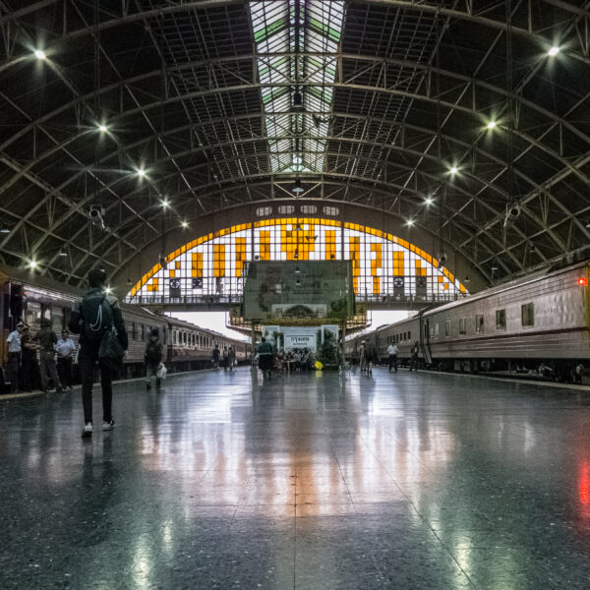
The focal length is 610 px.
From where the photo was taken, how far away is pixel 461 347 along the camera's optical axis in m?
24.5

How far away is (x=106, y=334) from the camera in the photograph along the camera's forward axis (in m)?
6.49

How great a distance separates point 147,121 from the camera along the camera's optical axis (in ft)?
107

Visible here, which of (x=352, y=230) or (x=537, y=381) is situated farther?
(x=352, y=230)

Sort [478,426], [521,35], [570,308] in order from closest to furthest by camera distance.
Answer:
[478,426] < [570,308] < [521,35]

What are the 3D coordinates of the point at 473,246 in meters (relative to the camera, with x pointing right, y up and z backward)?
(15.49, 4.23, -52.59)

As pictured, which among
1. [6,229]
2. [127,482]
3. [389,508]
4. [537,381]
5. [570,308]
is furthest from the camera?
[6,229]

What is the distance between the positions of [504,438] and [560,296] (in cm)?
1017

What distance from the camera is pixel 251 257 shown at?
5694 centimetres

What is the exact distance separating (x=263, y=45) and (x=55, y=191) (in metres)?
14.6

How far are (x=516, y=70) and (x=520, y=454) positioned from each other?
82.0 ft

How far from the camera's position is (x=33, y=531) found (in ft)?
9.32

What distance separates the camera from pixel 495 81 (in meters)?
28.4

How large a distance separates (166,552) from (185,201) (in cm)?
4793

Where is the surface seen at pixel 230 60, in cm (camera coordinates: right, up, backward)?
(-303, 1104, -2852)

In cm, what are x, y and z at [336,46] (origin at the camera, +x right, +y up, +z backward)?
(214, 1269, -3095)

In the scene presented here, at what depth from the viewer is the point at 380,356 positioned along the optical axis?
161 ft

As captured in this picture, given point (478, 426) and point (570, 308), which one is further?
point (570, 308)

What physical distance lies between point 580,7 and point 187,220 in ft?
119

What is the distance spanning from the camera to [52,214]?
3672cm

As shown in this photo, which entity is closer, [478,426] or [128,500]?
[128,500]

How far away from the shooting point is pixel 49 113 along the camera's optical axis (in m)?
28.1

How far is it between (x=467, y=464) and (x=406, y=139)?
1475 inches
